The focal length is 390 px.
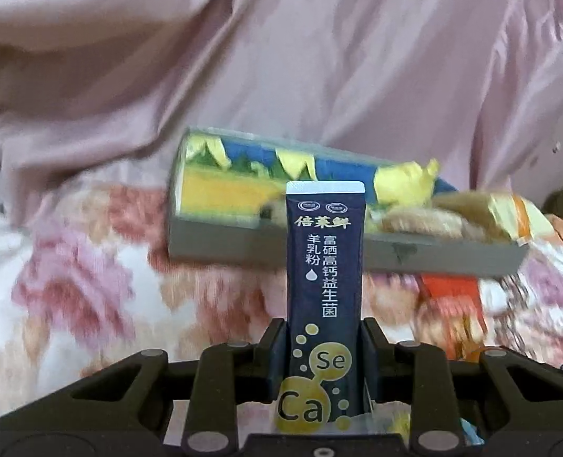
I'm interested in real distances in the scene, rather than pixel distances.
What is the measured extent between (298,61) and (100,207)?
0.351m

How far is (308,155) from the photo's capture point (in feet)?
1.728

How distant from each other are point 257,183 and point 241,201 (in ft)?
0.204

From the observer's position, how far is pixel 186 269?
0.292 metres

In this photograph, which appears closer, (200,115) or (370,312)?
(370,312)

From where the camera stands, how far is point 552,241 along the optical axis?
2.004 ft

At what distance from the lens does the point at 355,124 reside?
56.2cm

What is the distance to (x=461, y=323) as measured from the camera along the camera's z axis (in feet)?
1.082

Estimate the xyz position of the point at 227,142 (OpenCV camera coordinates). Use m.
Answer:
(-0.070, -0.110, 0.492)

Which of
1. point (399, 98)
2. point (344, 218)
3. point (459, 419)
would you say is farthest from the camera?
point (399, 98)

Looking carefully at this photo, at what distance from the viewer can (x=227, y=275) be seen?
0.980ft

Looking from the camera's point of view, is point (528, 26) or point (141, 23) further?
point (528, 26)

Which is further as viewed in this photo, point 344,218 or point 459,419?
point 344,218

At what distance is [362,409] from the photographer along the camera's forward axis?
0.119 m

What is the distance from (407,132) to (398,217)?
0.351 metres

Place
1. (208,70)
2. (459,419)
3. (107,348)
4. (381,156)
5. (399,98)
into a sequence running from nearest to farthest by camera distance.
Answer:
(459,419)
(107,348)
(208,70)
(399,98)
(381,156)

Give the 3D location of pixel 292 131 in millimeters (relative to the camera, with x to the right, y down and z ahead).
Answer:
(14, -139, 552)

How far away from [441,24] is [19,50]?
546mm

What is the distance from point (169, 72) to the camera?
40.0 centimetres

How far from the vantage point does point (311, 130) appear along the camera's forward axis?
21.90 inches

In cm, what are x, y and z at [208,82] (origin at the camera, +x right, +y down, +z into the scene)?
(-10.2, -19.9, 50.6)

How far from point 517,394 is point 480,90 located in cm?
76.0

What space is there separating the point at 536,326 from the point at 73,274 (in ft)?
1.587
